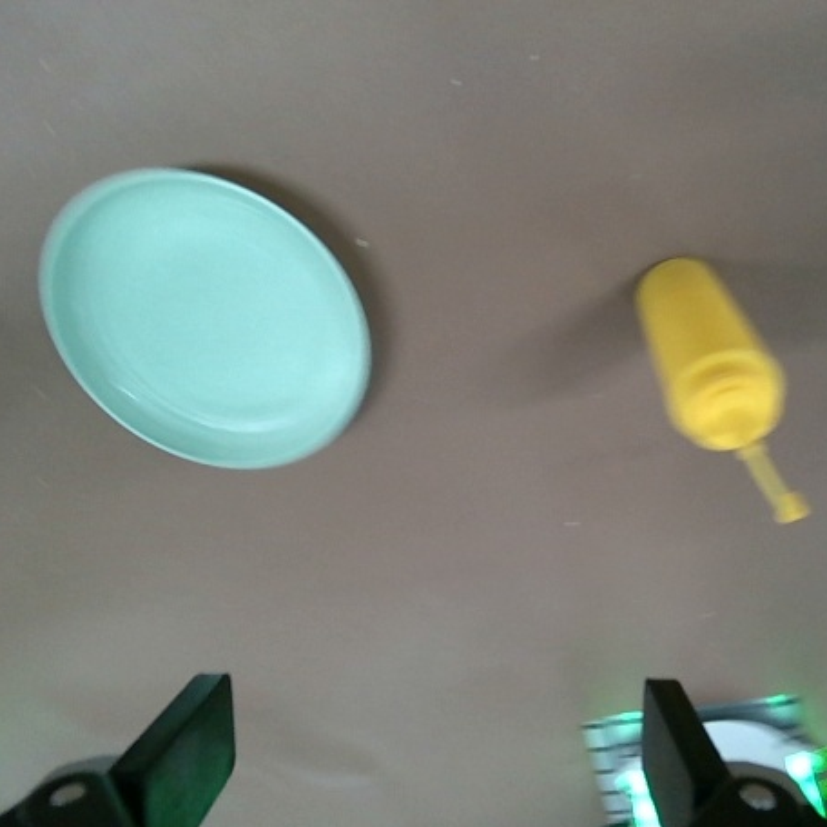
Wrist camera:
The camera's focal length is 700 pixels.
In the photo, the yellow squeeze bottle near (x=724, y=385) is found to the right of the gripper.
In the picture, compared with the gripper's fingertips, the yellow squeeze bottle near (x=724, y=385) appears higher.
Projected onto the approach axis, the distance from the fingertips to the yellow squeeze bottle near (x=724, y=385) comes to 5.7 inches.
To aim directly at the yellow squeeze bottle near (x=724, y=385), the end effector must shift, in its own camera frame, up.
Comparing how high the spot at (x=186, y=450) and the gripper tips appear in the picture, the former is higher.
